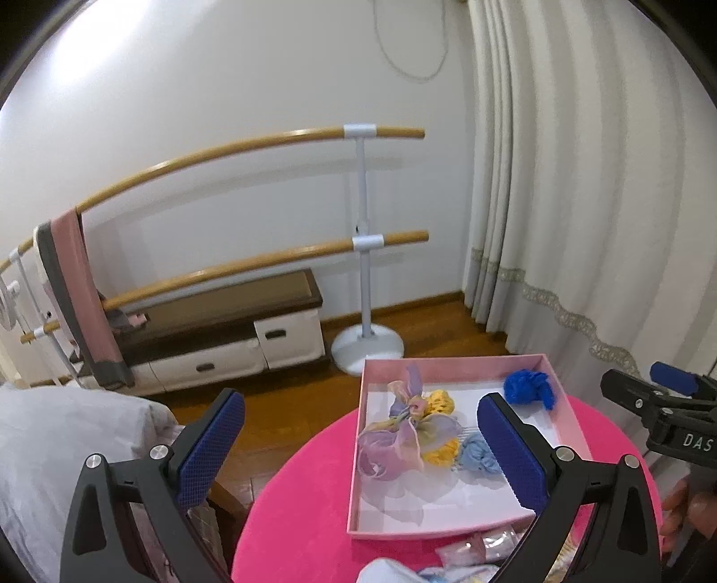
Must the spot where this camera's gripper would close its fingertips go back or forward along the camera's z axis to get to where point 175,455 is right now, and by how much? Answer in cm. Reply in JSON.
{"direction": "back", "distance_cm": 6.7}

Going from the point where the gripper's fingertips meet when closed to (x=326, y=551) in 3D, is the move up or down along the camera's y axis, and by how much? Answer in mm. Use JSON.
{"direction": "down", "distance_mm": 247}

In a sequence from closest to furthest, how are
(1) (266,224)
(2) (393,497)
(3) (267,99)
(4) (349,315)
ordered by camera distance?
(2) (393,497) → (3) (267,99) → (1) (266,224) → (4) (349,315)

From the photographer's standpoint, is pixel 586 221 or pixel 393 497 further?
pixel 586 221

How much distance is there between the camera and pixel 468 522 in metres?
0.26

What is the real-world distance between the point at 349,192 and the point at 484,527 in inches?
61.84

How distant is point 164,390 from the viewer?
1.27 m

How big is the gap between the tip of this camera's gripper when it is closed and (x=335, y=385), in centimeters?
147.9

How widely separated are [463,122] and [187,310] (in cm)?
200.7

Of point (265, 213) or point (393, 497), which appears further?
point (265, 213)

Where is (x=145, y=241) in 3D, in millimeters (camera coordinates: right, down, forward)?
(-1253, -392, 1204)

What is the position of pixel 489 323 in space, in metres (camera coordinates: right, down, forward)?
(0.806, 0.082, 1.728)

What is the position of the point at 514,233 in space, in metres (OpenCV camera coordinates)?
(0.800, -0.420, 1.341)

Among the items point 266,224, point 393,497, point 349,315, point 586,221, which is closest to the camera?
point 393,497

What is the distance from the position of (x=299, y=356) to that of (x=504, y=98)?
1784 millimetres

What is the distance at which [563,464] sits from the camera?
2.41 inches

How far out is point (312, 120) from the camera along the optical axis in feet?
3.98

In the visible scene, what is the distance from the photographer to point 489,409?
4.21 inches

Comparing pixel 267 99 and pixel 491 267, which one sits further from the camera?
pixel 491 267

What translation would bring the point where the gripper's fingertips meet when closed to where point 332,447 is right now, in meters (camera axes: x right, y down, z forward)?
(-0.047, 0.158, 0.235)

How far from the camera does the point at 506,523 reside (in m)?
0.23

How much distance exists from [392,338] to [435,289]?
2.211 ft

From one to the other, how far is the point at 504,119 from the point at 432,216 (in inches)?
32.41

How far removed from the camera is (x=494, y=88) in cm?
111.7

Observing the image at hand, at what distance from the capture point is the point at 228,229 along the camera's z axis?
136.8 cm

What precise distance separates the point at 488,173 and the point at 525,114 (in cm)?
46.4

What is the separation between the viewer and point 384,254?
181.6 centimetres
